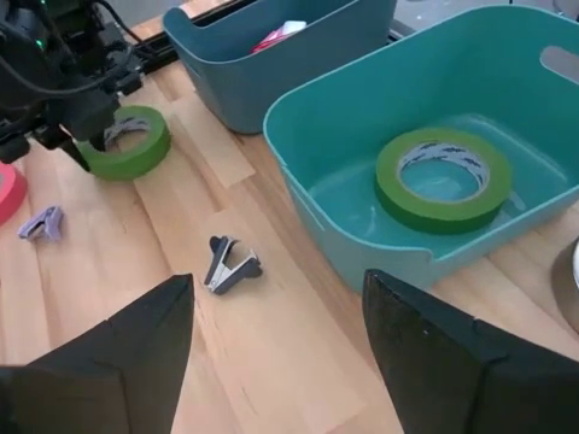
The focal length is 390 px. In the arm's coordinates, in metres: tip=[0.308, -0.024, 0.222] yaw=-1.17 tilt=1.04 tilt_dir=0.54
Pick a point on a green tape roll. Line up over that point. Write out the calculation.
Green tape roll: pixel (432, 216)
Spot straight below the gripper: (329, 432)
Gap right in the image ≈ 0.114 m
Gap up in the image ≈ 0.164 m
Image right, in the arm's axes = (cos(yaw), sin(yaw)) = (cos(-1.17), sin(-1.17)) = (0.390, -0.921)
Image up, in the arm's axes = (-sin(yaw), cos(yaw)) = (0.921, 0.390)
Move = gap right · image right + gap up · image up = 0.114 · (0.390, -0.921) + 0.164 · (0.921, 0.390) = (0.196, -0.041) m
New position = tip + move = (0.308, -0.024) + (0.196, -0.041) = (0.504, -0.065) m
Distance to move = √(0.196² + (-0.041)²) = 0.200 m
Lined up before moving (within 0.02 m)? 0.200 ≥ 0.02, so no
